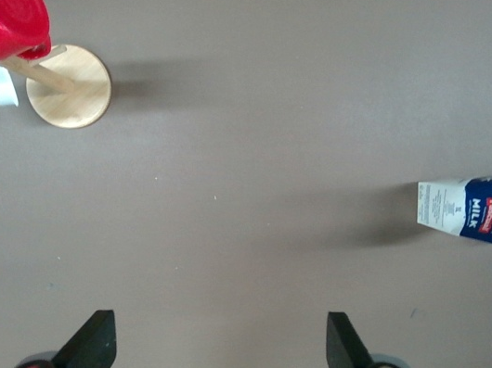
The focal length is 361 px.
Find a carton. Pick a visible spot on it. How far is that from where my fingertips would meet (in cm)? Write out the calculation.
Where the fingertips would meet: pixel (221, 333), depth ≈ 16.4 cm
Carton: pixel (481, 212), depth ≈ 47.6 cm
Ahead = object depth - fingertip depth = 47.6 - 16.4 = 31.2 cm
Right of the fingertips ≈ 32.8 cm
Down from the fingertips ≈ -4.2 cm
Total distance = √(ahead² + right² + down²) = √(31.2² + 32.8² + (-4.2)²) = 45.5 cm
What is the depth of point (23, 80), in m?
0.55
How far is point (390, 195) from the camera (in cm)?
60.6
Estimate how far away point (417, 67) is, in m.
0.58
